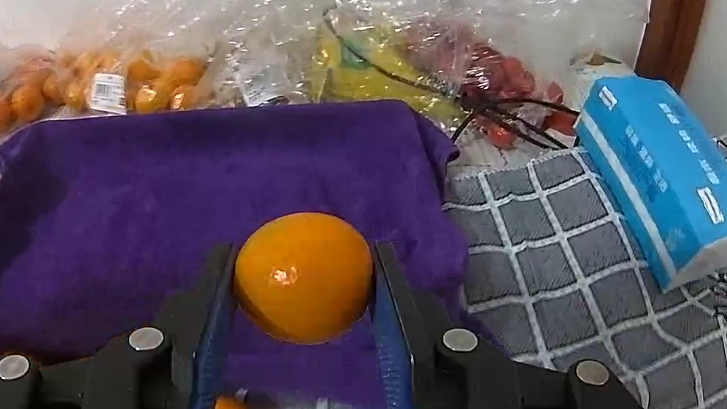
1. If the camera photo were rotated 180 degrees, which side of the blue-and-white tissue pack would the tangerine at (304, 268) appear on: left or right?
right
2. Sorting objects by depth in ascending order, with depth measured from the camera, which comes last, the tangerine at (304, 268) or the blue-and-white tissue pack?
the blue-and-white tissue pack
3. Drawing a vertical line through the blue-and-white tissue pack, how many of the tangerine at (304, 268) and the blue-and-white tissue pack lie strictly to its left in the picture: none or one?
one
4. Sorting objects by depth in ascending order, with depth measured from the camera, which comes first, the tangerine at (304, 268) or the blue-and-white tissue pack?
the tangerine
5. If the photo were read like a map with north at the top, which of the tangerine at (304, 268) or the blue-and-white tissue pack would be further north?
the blue-and-white tissue pack
